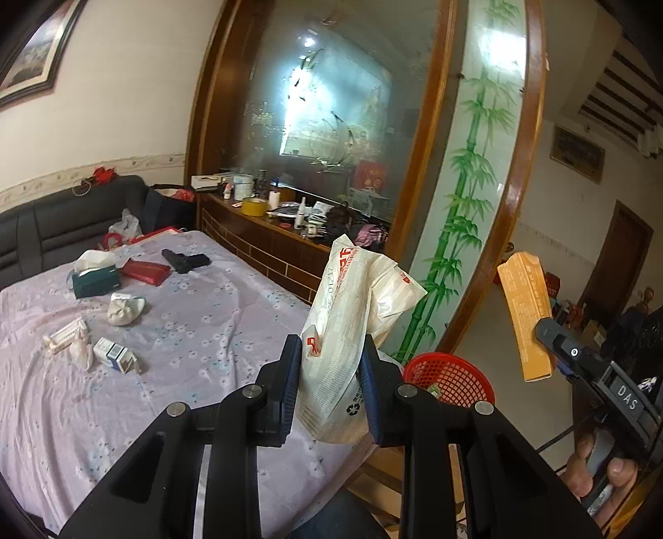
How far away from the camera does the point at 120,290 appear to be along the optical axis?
1.628 ft

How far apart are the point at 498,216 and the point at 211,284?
0.729 m

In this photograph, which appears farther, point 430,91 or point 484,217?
point 484,217

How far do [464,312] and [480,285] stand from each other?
84 millimetres

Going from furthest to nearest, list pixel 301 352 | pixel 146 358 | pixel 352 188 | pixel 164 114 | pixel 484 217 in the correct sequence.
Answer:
pixel 164 114
pixel 352 188
pixel 484 217
pixel 146 358
pixel 301 352

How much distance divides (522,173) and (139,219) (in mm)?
1733

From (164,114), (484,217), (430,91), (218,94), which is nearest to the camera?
(430,91)

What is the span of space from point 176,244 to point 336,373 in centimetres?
87.3

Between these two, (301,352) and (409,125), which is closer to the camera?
(301,352)

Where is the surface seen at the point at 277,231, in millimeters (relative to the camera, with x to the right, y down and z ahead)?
(-181, -155, 865)

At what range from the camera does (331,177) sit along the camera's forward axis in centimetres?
89.3

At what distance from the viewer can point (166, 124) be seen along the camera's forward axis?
1.301 metres

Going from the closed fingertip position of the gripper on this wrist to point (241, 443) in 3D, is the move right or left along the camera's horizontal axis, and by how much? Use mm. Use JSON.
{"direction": "left", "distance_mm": 23}

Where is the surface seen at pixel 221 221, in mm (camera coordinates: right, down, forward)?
(-509, -257, 1098)

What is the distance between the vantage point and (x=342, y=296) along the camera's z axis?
0.120m

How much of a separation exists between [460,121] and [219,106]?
4.163 feet

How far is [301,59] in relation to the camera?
31.76 inches

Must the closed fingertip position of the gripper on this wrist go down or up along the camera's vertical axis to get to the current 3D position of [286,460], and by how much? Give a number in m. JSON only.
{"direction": "down", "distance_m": 0.221}

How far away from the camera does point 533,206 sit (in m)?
2.804

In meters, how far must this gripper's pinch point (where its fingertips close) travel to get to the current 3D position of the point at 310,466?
0.275

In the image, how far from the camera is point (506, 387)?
1460 millimetres

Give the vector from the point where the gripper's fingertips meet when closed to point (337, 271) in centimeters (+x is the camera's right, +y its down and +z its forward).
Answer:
(0.4, -3.7, 0.1)

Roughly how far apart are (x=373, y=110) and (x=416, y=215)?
1.326 ft

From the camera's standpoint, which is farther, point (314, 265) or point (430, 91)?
point (314, 265)

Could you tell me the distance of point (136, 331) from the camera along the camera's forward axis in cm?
41.0

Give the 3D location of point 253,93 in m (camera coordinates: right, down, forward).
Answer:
(-0.395, -0.949, 1.029)

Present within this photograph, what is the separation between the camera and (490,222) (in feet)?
1.978
